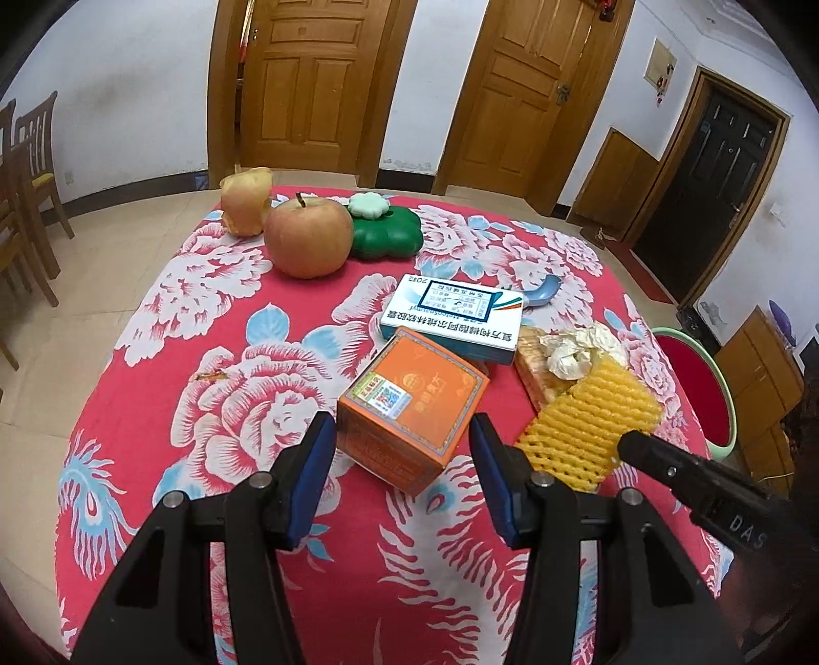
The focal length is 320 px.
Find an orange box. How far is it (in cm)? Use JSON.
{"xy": [410, 409], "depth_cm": 10.6}
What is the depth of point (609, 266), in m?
1.821
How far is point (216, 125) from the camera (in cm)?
113.9
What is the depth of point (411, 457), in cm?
10.3
